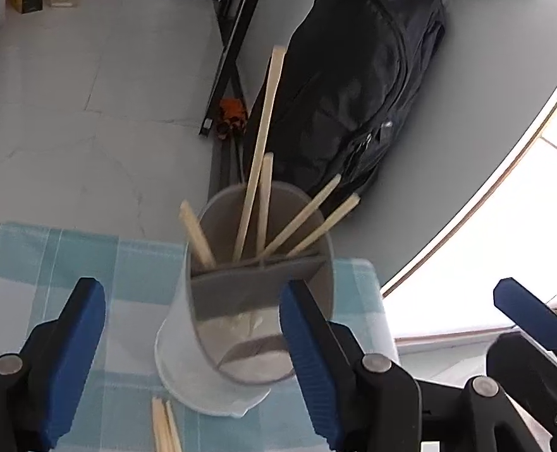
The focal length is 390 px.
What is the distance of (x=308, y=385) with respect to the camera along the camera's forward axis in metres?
0.09

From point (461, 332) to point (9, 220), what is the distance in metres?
1.19

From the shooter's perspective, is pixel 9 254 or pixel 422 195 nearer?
pixel 9 254

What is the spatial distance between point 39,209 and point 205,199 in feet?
1.44

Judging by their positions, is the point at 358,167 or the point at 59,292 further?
the point at 358,167

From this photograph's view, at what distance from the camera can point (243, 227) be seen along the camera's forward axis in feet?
0.87

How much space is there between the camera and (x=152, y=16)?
169.4cm

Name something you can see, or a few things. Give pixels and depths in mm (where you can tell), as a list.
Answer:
- pale blue-and-white checked cloth [64,269]: 332 mm
- white two-compartment utensil cup [242,318]

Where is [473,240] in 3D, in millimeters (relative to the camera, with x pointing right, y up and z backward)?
(294, -26, -529)

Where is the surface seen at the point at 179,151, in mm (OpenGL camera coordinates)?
(-294, 222, -1124)

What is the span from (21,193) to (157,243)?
2.117 ft

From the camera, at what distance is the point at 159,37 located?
1560 mm

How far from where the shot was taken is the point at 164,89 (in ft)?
4.27

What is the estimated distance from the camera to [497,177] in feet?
1.40

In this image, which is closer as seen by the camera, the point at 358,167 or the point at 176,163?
the point at 358,167

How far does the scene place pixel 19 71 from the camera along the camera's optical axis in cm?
105.8

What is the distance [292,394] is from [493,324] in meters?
0.89

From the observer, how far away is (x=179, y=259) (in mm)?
401
